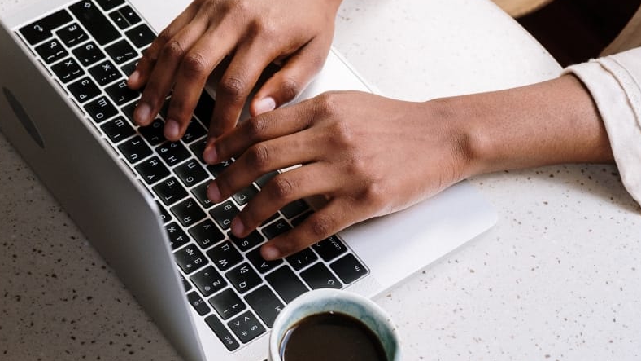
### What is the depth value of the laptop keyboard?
0.86 m

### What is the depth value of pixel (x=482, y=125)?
0.87 m

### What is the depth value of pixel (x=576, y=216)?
0.87 m

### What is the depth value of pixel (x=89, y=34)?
0.92 m

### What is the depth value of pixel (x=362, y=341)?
0.75 m

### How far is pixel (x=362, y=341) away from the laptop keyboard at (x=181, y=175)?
0.18 m

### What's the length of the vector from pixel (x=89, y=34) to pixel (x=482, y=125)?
0.29 m

